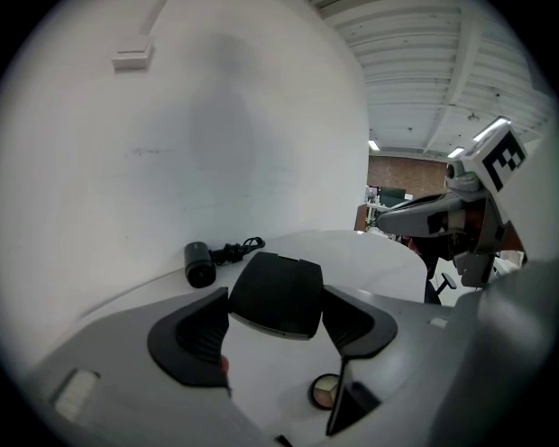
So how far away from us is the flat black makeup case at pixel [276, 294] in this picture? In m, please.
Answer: 0.103 meters.
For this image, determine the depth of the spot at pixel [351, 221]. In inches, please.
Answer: 50.4 inches.
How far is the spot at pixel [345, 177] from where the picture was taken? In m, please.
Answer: 0.952 meters.
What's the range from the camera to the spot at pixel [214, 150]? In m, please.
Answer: 0.318 meters.
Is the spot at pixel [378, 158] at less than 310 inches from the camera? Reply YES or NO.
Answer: YES.
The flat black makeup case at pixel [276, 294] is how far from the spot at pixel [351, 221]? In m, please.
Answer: 1.383 meters.
